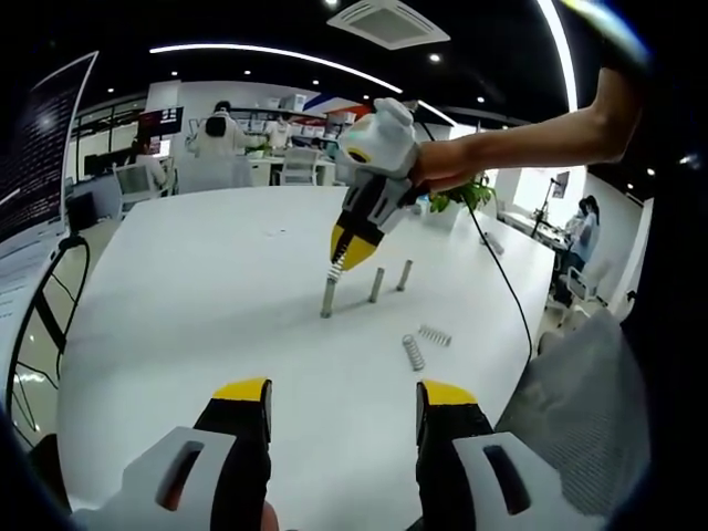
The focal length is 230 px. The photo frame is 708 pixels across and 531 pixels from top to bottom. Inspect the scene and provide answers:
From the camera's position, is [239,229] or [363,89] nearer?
[239,229]

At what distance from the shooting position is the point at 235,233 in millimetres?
516

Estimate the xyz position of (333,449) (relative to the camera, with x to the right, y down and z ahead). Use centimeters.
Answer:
(-1.3, 15.6, 16.7)

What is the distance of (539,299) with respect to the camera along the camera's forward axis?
50.6cm

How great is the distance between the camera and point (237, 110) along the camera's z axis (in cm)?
382.3

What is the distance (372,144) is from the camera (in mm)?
204

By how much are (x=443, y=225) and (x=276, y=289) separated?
765mm

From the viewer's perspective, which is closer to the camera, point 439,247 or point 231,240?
point 231,240

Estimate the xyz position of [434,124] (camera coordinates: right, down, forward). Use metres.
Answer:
(2.357, -4.136, 5.126)

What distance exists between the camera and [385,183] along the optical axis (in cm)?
26.2

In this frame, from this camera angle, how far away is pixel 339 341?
289 mm

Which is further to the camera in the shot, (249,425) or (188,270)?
(188,270)

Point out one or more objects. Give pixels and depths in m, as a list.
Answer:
- table (199, 288): 0.321 m

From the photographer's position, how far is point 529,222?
9.173 ft

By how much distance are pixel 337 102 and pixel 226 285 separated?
20.939ft

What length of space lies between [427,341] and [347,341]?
117 millimetres

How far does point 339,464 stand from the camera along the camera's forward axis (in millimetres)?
154

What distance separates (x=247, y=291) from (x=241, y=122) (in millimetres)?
5559
